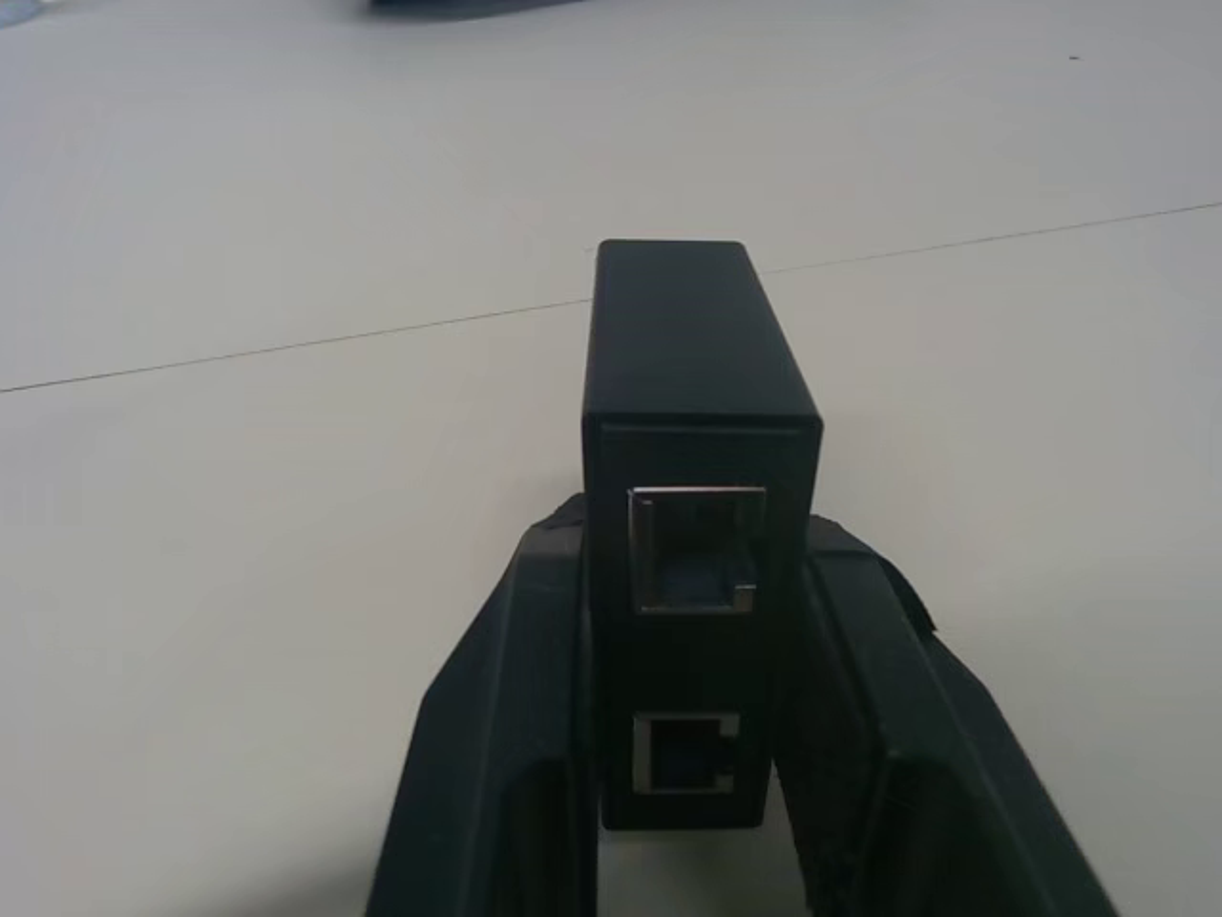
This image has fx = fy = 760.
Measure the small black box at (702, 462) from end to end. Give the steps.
Physical size ≈ 7.5 cm
Edge pixels: (702, 243), (702, 826)
Size in pixels = 826 - 243 = 583 px
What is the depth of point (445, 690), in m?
0.063
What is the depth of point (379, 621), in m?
0.116
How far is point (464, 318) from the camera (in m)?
0.180
